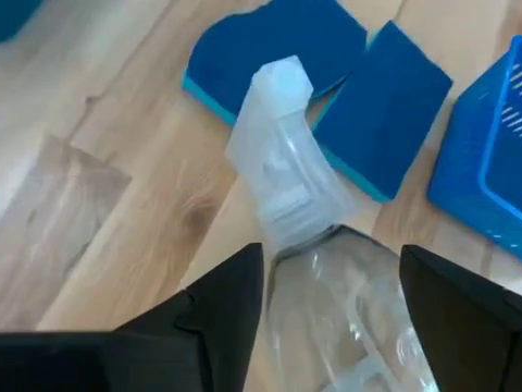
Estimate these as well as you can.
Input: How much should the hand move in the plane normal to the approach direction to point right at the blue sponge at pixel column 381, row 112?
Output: Right 0.037 metres / up 0.031 metres.
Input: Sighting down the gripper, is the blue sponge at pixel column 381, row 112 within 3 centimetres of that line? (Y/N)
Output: N.
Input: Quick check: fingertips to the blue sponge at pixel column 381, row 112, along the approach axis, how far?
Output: 0.130 metres.
